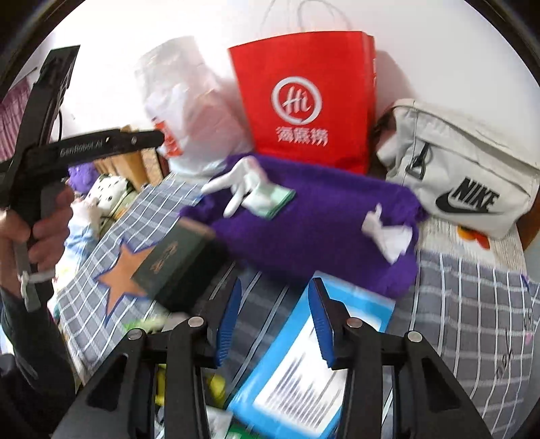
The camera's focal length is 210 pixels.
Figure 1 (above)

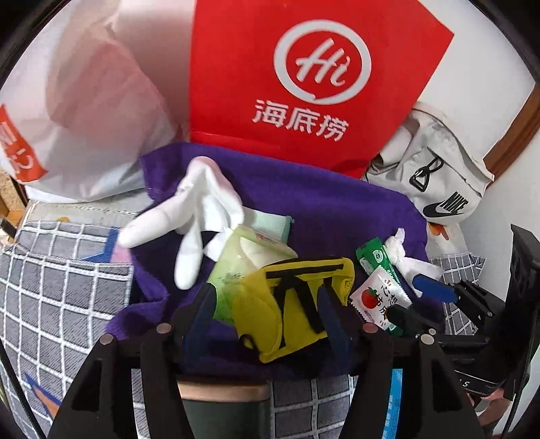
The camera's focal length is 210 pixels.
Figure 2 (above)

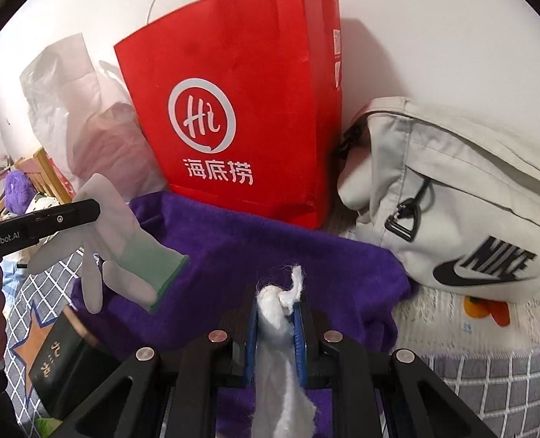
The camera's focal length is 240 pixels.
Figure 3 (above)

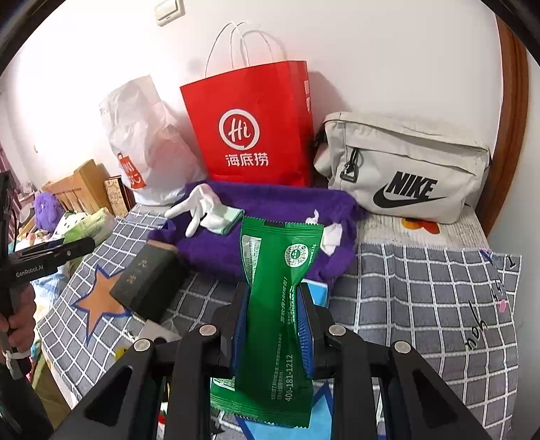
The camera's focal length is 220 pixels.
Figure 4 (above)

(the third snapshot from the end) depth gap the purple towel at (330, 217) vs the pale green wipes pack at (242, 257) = 9 centimetres
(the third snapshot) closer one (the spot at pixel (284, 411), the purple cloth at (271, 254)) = the spot at pixel (284, 411)
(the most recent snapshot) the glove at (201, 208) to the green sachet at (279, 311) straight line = 37 centimetres
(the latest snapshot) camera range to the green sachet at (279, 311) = 10 centimetres
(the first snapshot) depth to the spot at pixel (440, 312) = 18 centimetres
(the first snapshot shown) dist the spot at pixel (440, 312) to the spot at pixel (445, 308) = 1 centimetre
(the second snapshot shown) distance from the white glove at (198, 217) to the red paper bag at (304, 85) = 15 centimetres
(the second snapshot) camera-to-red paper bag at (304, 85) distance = 15 centimetres
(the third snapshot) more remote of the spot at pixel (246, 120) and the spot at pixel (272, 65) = the spot at pixel (246, 120)
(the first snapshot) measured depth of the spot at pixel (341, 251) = 27 centimetres
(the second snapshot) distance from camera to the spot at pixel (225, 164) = 21 centimetres
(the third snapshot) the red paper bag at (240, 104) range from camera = 19 centimetres
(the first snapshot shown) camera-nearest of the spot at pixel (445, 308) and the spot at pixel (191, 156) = the spot at pixel (445, 308)
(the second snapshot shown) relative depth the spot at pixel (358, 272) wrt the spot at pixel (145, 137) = 5 centimetres
